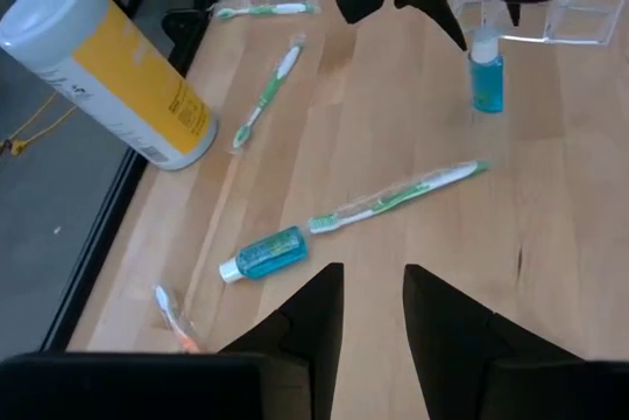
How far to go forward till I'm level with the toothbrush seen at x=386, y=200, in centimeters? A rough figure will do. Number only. 27
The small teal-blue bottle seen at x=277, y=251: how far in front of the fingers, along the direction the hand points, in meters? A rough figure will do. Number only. 0.24
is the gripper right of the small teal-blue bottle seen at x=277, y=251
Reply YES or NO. YES.
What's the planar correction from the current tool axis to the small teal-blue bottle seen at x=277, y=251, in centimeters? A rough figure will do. left: 7 and down: 11
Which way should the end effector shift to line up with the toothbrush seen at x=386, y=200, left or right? right
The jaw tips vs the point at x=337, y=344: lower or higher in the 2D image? Higher.
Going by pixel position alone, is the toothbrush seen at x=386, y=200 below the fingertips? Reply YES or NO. NO.
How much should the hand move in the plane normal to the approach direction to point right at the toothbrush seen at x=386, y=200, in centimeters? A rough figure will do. right: 4 and down: 6
